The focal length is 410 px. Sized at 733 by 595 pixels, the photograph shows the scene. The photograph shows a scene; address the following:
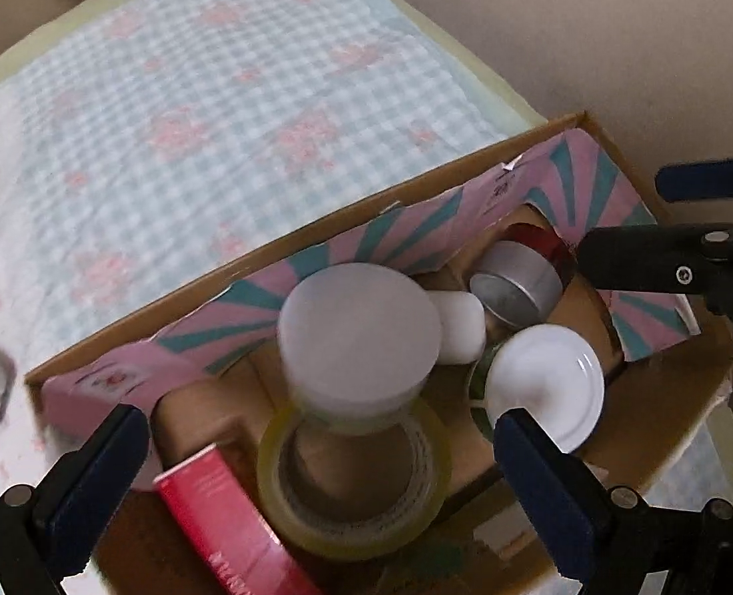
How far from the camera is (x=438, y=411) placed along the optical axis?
9.25 inches

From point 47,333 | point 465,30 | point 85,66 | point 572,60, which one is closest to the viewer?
point 47,333

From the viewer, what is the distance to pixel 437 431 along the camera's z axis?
20.3 centimetres

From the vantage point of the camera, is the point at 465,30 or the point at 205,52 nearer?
the point at 205,52

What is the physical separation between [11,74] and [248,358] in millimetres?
485

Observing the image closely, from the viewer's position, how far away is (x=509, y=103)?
12.50 inches

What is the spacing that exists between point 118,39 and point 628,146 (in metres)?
0.58

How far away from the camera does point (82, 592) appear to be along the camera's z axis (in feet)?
0.54

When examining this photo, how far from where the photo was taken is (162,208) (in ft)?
0.82

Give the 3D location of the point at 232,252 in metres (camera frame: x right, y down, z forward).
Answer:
(-0.082, -0.028, 0.242)

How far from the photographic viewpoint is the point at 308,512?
19.6 centimetres

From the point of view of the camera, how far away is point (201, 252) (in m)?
0.24

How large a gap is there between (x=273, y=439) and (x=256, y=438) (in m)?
0.03

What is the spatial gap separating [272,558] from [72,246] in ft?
0.81

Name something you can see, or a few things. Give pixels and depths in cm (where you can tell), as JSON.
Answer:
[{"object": "tape roll", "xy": [356, 526], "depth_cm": 19.5}, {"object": "white-lidded green jar", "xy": [360, 339]}, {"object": "cardboard box", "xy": [676, 412]}, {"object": "red-and-silver can", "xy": [520, 279], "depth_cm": 21.4}, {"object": "red carton", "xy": [243, 546], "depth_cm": 17.8}, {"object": "white-capped jar", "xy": [550, 386], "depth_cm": 18.8}]

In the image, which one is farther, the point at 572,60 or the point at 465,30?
the point at 465,30

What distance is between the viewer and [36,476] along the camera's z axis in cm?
19.4

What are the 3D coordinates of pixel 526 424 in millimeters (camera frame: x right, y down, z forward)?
(42, 33, 98)
